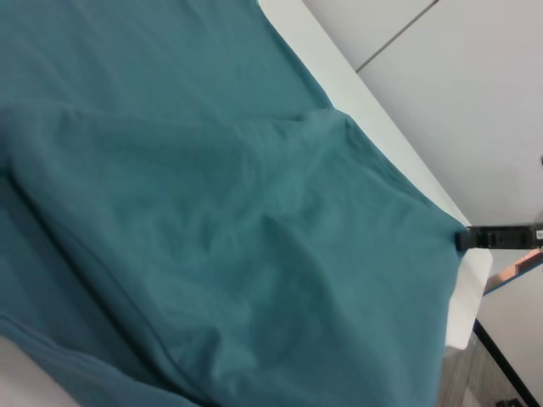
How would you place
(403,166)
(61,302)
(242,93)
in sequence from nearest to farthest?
(61,302) < (242,93) < (403,166)

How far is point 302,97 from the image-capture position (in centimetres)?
57.0

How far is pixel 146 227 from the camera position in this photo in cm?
26.7

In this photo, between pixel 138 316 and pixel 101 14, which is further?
pixel 101 14

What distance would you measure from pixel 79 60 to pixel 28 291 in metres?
0.16

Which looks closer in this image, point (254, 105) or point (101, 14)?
point (101, 14)

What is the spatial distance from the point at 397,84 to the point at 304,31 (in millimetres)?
212

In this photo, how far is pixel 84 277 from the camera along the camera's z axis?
0.767 feet

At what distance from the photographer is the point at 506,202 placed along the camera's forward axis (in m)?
0.87

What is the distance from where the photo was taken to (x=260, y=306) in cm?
29.6

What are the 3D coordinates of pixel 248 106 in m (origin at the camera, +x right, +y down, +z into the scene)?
(-0.016, -0.089, 0.458)

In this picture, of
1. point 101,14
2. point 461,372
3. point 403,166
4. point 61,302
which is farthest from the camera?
point 461,372

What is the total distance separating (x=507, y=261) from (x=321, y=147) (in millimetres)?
544

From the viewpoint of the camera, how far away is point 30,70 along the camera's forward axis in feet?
0.91

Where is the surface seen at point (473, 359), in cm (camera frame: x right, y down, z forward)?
(97.5, 72.2, 246.2)

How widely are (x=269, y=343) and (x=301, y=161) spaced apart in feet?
0.67

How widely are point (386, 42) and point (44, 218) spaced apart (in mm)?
805

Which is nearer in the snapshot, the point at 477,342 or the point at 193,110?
the point at 193,110

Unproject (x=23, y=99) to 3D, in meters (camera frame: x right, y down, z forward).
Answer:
(-0.120, -0.053, 0.259)

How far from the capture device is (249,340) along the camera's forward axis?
272mm

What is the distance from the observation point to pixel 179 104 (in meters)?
0.37

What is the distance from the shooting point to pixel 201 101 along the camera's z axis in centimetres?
40.1

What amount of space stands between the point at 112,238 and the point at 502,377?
2788mm
